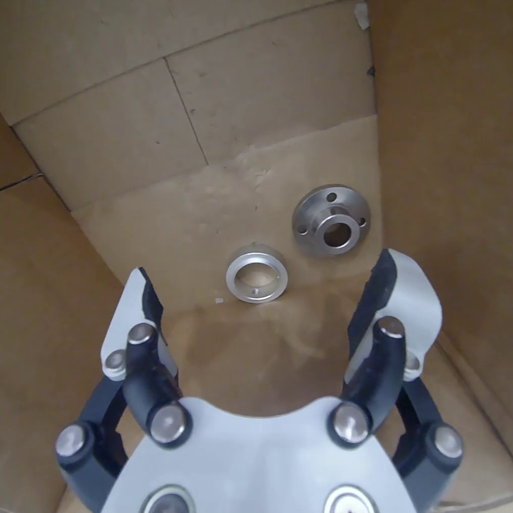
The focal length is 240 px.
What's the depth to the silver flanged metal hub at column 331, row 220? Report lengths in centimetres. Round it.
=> Roughly 16 cm from the viewpoint.
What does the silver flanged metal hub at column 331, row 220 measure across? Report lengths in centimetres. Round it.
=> Probably around 6 cm.
